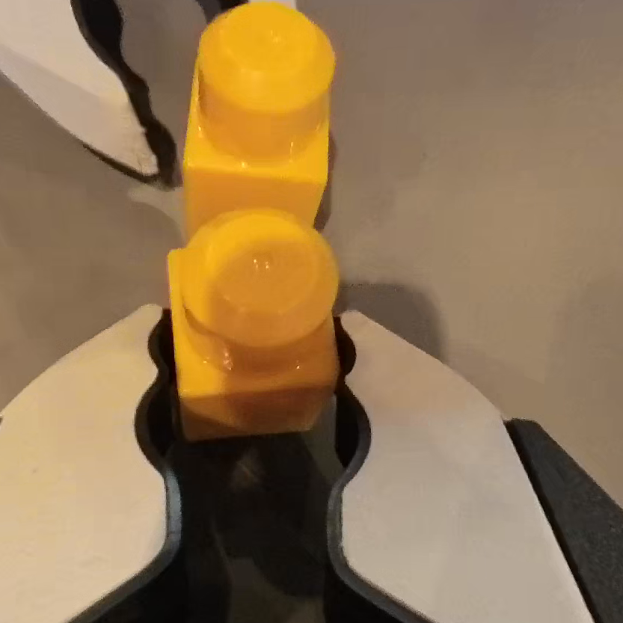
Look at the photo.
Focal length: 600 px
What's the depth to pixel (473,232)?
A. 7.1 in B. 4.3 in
A
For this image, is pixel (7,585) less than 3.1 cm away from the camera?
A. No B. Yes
A
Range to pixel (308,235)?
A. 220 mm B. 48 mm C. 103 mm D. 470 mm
C
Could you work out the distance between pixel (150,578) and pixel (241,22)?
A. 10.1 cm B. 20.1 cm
A
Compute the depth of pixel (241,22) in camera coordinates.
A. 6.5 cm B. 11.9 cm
B
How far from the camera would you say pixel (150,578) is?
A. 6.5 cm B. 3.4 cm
A
